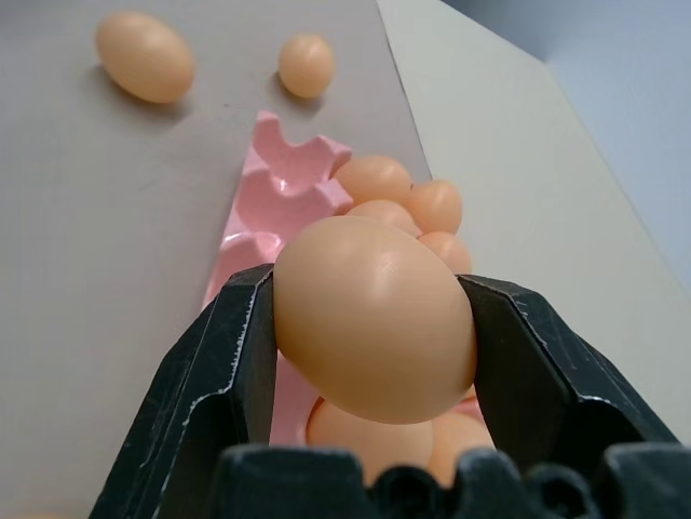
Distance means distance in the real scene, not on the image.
**Measure the straight-line distance from the point at [234, 71] to the point at [424, 386]. A rough figure will do.**
About 0.27 metres

**Measure the straight-line distance from the point at [604, 178] to the point at [231, 222]. A rough figure will do.**
About 0.57 metres

**Measure the straight-line distance from the point at [292, 187] to the point at [167, 93]. A rough figure will do.**
About 0.08 metres

**How far is the point at [292, 187] from me, looking through this camera? A rough figure will do.**
About 0.23 metres

**camera to the point at [397, 85] distance pls
A rough figure will do.**
About 0.41 metres

**How much distance separates the camera from the point at [424, 386]? A rough figure will do.**
About 0.08 metres

**What depth would a depth sensor at the camera report for the point at [231, 222]? A rough figure will do.**
About 0.18 metres

